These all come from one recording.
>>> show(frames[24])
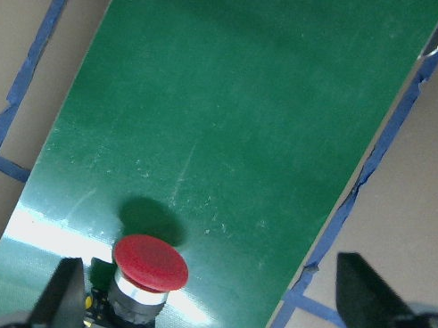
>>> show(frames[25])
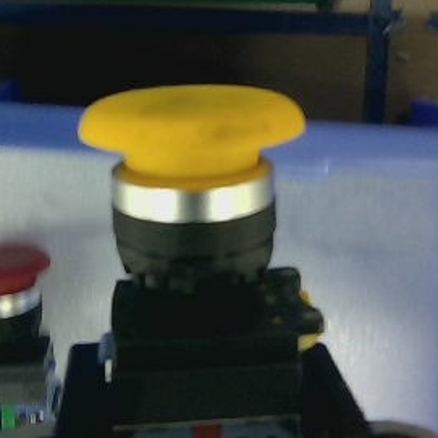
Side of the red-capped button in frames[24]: left.
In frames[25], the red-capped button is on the left.
